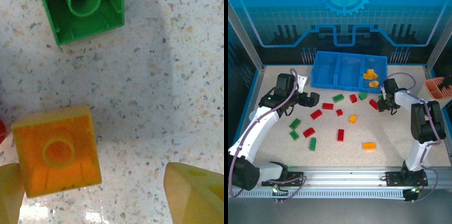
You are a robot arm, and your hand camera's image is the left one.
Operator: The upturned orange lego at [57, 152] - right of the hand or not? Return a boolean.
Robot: false
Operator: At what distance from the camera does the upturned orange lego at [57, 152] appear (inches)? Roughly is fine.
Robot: 3
